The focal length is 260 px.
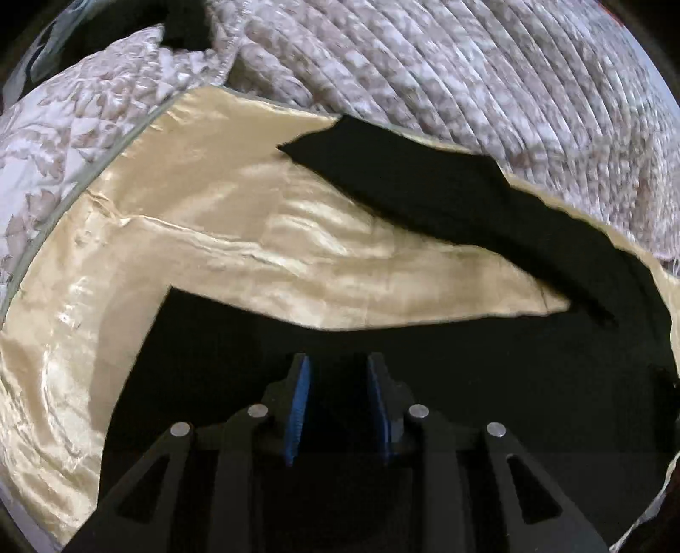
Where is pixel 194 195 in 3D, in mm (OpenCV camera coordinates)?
(-104, -71, 162)

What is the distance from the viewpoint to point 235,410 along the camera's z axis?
9.6 cm

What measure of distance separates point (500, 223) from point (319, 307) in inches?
6.95

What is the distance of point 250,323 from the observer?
12.3 cm

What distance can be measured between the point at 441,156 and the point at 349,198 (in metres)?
0.12

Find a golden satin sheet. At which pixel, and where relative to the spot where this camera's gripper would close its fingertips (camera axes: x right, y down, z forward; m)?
(213, 221), offset (-0.080, -0.081, 0.023)

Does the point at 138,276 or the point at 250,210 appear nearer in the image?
the point at 138,276

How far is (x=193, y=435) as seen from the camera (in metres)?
0.06

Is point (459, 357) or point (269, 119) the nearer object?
point (459, 357)

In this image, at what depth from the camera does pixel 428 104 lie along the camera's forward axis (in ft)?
0.89

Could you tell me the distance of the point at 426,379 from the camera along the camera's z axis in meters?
0.12

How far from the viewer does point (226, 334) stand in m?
0.12

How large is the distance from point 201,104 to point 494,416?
385mm

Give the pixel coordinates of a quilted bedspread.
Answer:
(489, 77)

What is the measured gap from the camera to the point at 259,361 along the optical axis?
11.2 cm

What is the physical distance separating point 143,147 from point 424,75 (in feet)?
1.13

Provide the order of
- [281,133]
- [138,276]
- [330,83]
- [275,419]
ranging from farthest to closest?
[330,83]
[281,133]
[138,276]
[275,419]

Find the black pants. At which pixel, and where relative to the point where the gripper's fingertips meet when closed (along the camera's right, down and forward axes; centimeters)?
[425,362], offset (4.5, 0.0, -0.8)

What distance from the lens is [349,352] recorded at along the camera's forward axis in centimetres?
12.3

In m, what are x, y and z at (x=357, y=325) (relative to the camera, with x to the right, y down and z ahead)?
(0.011, 0.018, 0.138)
